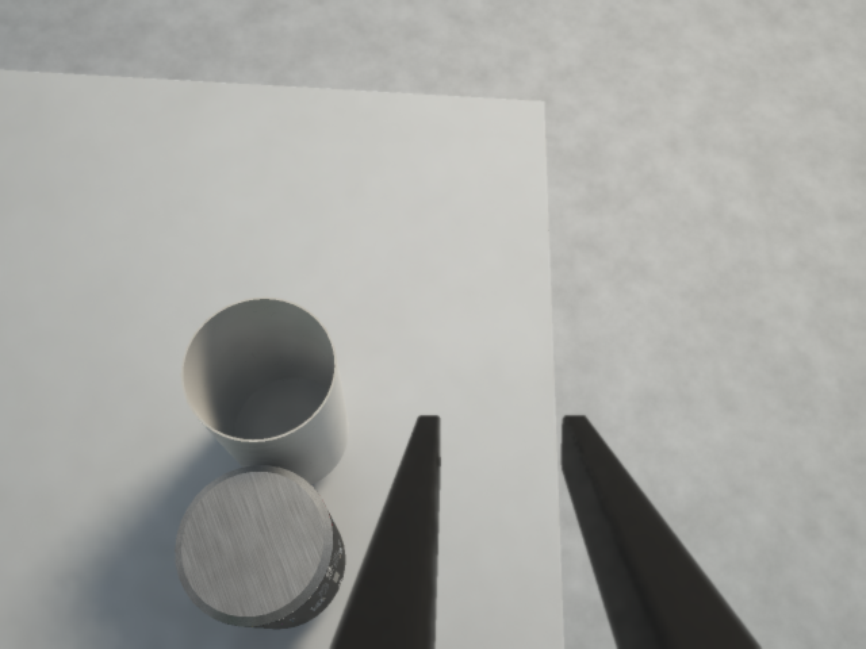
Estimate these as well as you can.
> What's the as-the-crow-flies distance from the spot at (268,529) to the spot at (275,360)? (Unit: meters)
0.132
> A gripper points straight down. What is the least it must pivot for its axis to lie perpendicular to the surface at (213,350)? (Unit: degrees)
90
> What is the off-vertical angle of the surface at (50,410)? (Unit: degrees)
90
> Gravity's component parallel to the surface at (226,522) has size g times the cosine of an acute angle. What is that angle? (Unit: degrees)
90
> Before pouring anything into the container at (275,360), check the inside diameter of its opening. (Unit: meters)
0.073
